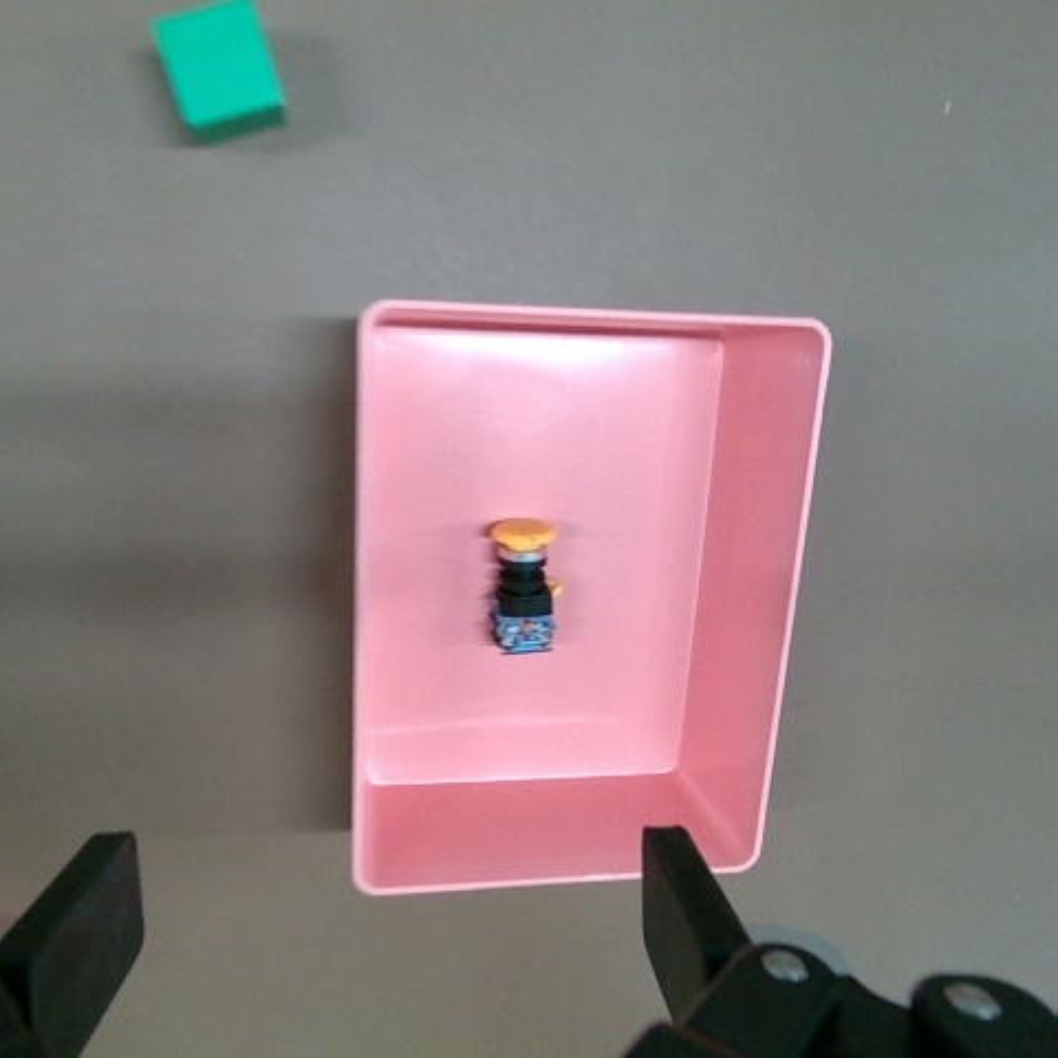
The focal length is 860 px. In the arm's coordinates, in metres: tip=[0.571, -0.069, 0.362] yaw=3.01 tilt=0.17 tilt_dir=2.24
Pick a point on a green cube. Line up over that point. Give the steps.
Green cube: at (214, 54)
Going straight down, the gripper lands at: (350, 493)
Error right in the picture ≈ -0.058 m
Error up in the picture ≈ 0.228 m
Picture right, in the arm's axes = (cos(yaw), sin(yaw)) = (cos(3.01), sin(3.01)) = (-0.991, 0.131)
Picture up, in the arm's axes = (-sin(yaw), cos(yaw)) = (-0.131, -0.991)
Move = error right * picture right + error up * picture up = -0.058 * (-0.991, 0.131) + 0.228 * (-0.131, -0.991) = (0.028, -0.234) m
New position = tip + move = (0.571, -0.069) + (0.028, -0.234) = (0.599, -0.303) m
Distance to move = sqrt(0.028^2 + (-0.234)^2) = 0.236 m
Lined up before the move (within 0.02 m)? 0.236 >= 0.02, so no
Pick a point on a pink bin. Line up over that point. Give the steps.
Pink bin: at (651, 430)
Going straight down, the gripper lands at: (350, 493)
Error right in the picture ≈ 0.188 m
Error up in the picture ≈ 0.033 m
Picture right, in the arm's axes = (cos(yaw), sin(yaw)) = (cos(3.01), sin(3.01)) = (-0.991, 0.131)
Picture up, in the arm's axes = (-sin(yaw), cos(yaw)) = (-0.131, -0.991)
Move = error right * picture right + error up * picture up = 0.188 * (-0.991, 0.131) + 0.033 * (-0.131, -0.991) = (-0.191, -0.008) m
New position = tip + move = (0.571, -0.069) + (-0.191, -0.008) = (0.380, -0.077) m
Distance to move = sqrt((-0.191)^2 + (-0.008)^2) = 0.191 m
Lined up before the move (within 0.02 m)? 0.191 >= 0.02, so no
